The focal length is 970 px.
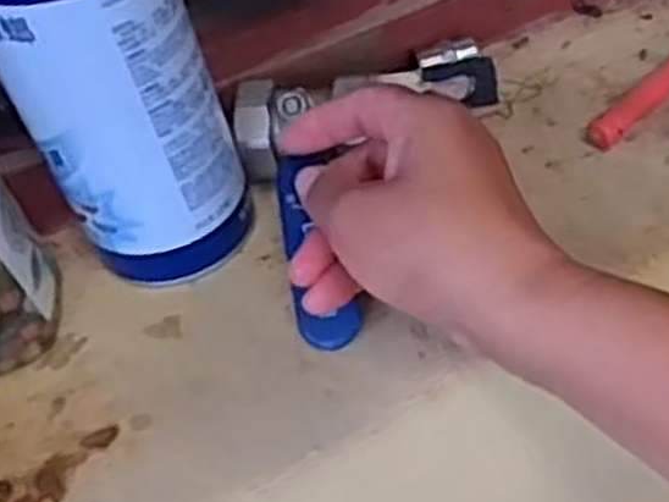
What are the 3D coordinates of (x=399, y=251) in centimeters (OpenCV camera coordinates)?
(2.2, 0.0, 32.6)

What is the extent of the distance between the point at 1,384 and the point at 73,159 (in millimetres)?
93

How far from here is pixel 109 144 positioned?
375mm

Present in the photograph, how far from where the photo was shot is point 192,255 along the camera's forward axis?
16.82 inches

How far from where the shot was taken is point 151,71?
0.358 m

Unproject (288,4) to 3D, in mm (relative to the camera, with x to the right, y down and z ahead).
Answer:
(-20, -120, 484)

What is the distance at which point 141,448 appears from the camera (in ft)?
1.253

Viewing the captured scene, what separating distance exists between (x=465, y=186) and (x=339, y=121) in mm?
79

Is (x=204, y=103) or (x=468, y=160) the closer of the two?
(x=468, y=160)

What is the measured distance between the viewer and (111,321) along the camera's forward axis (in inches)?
16.74

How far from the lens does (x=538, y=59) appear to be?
1.599ft

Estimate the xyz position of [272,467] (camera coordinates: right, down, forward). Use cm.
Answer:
(-1.8, 7.4, 36.5)

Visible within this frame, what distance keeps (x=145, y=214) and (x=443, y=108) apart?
12.5 cm

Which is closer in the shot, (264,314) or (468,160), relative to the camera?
(468,160)

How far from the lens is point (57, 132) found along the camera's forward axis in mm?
375

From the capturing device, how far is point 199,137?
1.279 feet

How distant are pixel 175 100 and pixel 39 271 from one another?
0.301 feet

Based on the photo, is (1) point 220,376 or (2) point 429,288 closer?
(2) point 429,288

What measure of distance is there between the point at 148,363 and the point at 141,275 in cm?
4.0

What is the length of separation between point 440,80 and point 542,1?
8.6 centimetres

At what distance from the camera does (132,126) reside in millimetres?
370
